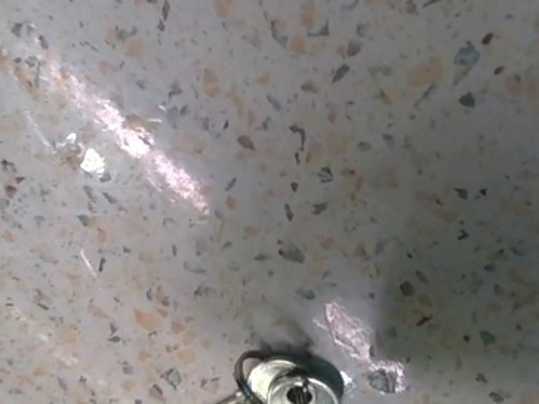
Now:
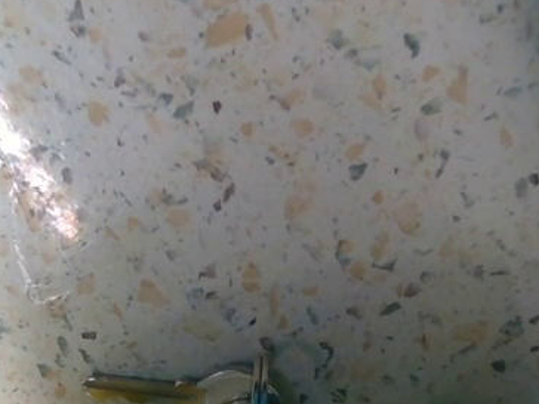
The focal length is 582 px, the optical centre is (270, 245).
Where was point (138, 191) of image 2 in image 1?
[97, 35]
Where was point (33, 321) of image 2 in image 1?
[61, 178]
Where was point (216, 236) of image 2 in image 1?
[169, 53]
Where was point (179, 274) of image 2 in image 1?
[153, 99]
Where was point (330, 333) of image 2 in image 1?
[295, 114]
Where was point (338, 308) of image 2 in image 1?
[293, 87]
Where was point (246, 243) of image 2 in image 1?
[195, 51]
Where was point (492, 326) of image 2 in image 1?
[445, 59]
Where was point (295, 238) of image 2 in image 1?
[233, 33]
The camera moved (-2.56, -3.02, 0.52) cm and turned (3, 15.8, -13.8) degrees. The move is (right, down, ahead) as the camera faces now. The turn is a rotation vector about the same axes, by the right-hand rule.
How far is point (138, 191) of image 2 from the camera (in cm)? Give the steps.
Same point in image 1: (97, 35)
Lens distortion: small
Corrected for the turn = (97, 35) rotated by (-3, -15.8, 13.8) degrees = (-30, -12)
Shift in y = -12 − 191 = -203 px
Pixels from centre = -12 − 245 = -257 px
Depth = (focal length × move down − pixels from centre × move ahead) / shift = (582 × (-3.02) − (-257) × 0.52) / (-203) = (-1757.64 − (-133.64)) / (-203) = -1624 / (-203) = 8.0 cm
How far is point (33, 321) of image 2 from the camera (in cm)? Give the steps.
Same point in image 1: (61, 178)
Lens distortion: small
Corrected for the turn = (61, 178) rotated by (-3, -15.8, 13.8) degrees = (-118, 125)
Shift in y = 125 − 321 = -196 px
Pixels from centre = 125 − 245 = -120 px
Depth = (focal length × move down − pixels from centre × move ahead) / shift = (582 × (-3.02) − (-120) × 0.52) / (-196) = (-1757.64 − (-62.4)) / (-196) = -1695.24 / (-196) = 8.6 cm
